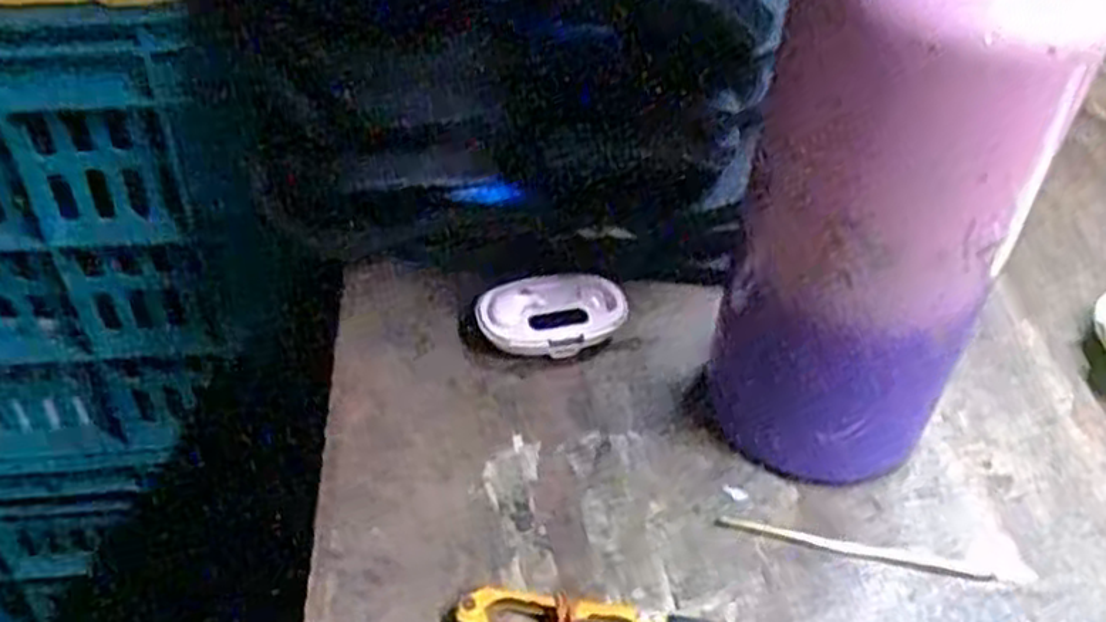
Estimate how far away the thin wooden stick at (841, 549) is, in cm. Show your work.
Opposite edges: (715, 522), (997, 576)
Real size ≈ 10.4 cm
Apparent size = sqrt((997 - 715)^2 + (576 - 522)^2) = 287 px
Focal length ≈ 1010 px
Distance from the camera = focal length * real size / apparent size = 1010 * 10.4 / 287 = 36.6 cm
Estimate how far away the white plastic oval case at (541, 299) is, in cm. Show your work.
Opposite edges: (473, 314), (628, 314)
Real size ≈ 6.7 cm
Apparent size = 628 - 473 = 155 px
Distance from the camera = focal length * real size / apparent size = 1010 * 6.7 / 155 = 43.7 cm
